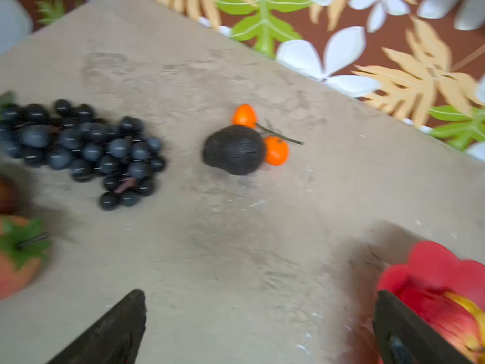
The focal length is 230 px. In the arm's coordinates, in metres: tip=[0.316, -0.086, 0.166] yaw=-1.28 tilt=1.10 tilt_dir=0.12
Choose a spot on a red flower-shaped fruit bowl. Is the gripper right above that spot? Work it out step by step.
Red flower-shaped fruit bowl: at (434, 269)
Going straight down, the gripper lands at: (205, 329)
Offset right in the picture: about 0.271 m
Offset up in the picture: about 0.058 m
Picture right, in the arm's axes = (cos(yaw), sin(yaw)) = (cos(-1.28), sin(-1.28)) = (0.287, -0.958)
Picture up, in the arm's axes = (-sin(yaw), cos(yaw)) = (0.958, 0.287)
Move = offset right * picture right + offset up * picture up = 0.271 * (0.287, -0.958) + 0.058 * (0.958, 0.287) = (0.133, -0.243) m
Goal = tip + move = (0.316, -0.086) + (0.133, -0.243) = (0.449, -0.329) m
Distance to move = sqrt(0.133^2 + (-0.243)^2) = 0.277 m
Lined up (within 0.02 m)? 0.277 >= 0.02, so no
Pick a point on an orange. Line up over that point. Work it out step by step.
Orange: at (276, 144)
Going straight down, the gripper lands at: (205, 329)
Offset right in the picture: about 0.068 m
Offset up in the picture: about 0.199 m
Picture right, in the arm's axes = (cos(yaw), sin(yaw)) = (cos(-1.28), sin(-1.28)) = (0.287, -0.958)
Picture up, in the arm's axes = (-sin(yaw), cos(yaw)) = (0.958, 0.287)
Move = offset right * picture right + offset up * picture up = 0.068 * (0.287, -0.958) + 0.199 * (0.958, 0.287) = (0.210, -0.008) m
Goal = tip + move = (0.316, -0.086) + (0.210, -0.008) = (0.526, -0.094) m
Distance to move = sqrt(0.210^2 + (-0.008)^2) = 0.210 m
Lined up already (within 0.02 m)? 0.210 >= 0.02, so no
